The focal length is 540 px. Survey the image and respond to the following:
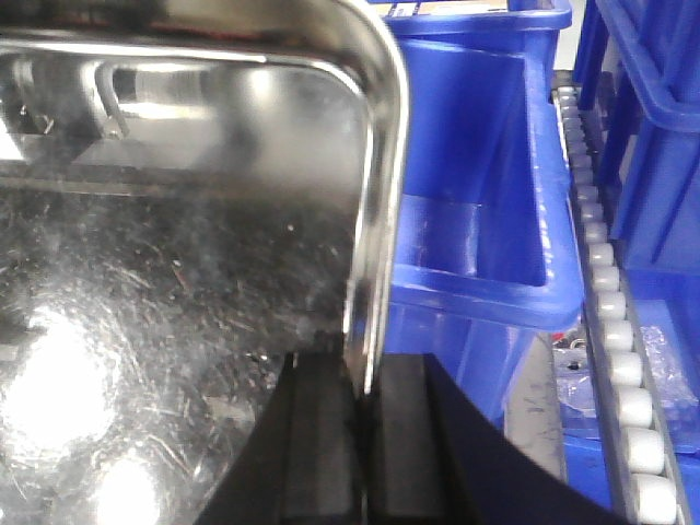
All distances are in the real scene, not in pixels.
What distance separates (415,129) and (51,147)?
19.13 inches

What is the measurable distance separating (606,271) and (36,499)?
0.514 metres

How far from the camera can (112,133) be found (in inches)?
7.01

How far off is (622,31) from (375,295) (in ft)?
1.649

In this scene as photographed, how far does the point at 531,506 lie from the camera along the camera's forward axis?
0.224ft

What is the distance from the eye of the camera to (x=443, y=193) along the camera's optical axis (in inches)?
26.37

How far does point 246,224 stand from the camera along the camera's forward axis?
15.2cm

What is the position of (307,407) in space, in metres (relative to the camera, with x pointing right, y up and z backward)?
(-0.008, -0.029, -0.099)

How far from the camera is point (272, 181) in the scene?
15.4 cm

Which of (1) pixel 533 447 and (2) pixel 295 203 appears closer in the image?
(2) pixel 295 203

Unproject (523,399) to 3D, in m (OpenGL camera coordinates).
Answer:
(0.127, -0.114, -0.403)

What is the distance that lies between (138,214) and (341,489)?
0.105 metres

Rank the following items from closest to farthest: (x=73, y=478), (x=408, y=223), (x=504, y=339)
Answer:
(x=73, y=478)
(x=504, y=339)
(x=408, y=223)

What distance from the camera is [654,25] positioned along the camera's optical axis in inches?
18.46

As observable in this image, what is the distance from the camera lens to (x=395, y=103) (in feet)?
0.466

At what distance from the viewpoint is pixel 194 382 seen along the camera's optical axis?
0.146 metres

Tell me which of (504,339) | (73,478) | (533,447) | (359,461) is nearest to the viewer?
(359,461)

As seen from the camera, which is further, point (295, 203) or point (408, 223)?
point (408, 223)

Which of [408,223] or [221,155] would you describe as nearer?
[221,155]

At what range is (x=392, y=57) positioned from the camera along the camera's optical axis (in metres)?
0.139

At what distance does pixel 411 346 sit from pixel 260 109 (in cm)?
21.6

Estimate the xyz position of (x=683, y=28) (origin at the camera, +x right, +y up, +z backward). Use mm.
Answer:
(248, 162, -409)

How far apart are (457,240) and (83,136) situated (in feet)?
1.633
